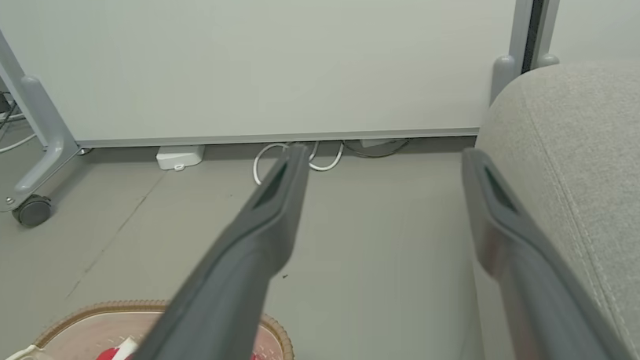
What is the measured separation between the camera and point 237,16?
0.679 meters

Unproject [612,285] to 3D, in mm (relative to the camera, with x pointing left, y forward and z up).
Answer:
(-165, 197, -62)

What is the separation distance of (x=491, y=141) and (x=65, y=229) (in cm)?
81.5

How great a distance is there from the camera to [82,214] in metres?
0.856

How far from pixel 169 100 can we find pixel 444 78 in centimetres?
55.5

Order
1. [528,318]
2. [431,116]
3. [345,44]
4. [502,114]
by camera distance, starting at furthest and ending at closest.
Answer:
[431,116]
[345,44]
[502,114]
[528,318]

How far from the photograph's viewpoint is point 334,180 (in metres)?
0.817

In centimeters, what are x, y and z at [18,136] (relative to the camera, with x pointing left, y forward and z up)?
(82.1, 116.1, 12.5)

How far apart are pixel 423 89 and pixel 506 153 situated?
0.394m

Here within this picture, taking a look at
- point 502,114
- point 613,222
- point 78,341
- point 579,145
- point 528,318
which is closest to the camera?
point 528,318

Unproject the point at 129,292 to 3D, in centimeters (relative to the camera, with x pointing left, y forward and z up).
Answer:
(30.3, 69.0, -17.8)

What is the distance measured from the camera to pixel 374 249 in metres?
0.668

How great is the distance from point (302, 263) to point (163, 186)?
39.6 centimetres

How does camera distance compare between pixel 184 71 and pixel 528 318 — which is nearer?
pixel 528 318

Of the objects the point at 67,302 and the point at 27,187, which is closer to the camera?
the point at 67,302

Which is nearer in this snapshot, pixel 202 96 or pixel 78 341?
pixel 78 341

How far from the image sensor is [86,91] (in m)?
0.839

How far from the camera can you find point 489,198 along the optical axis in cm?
8.1

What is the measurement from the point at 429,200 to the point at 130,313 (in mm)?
501

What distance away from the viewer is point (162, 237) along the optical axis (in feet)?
2.536

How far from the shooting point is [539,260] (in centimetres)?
6.6

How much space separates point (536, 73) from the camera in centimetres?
39.3

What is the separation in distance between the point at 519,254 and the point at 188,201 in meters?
0.827
